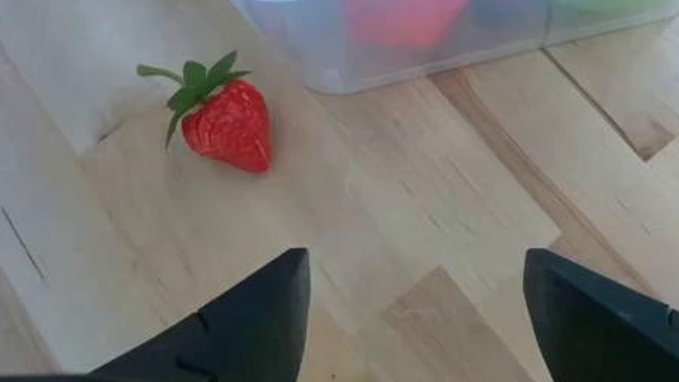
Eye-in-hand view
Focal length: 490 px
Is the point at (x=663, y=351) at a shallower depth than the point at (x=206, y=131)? yes
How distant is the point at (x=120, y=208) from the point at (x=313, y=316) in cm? 8.6
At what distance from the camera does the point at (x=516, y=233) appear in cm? 18.1
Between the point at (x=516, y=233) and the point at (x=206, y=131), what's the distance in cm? 11.8
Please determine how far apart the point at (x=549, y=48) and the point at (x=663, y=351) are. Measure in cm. 16.0
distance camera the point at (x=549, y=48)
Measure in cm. 19.3
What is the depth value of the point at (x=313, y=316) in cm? 18.3
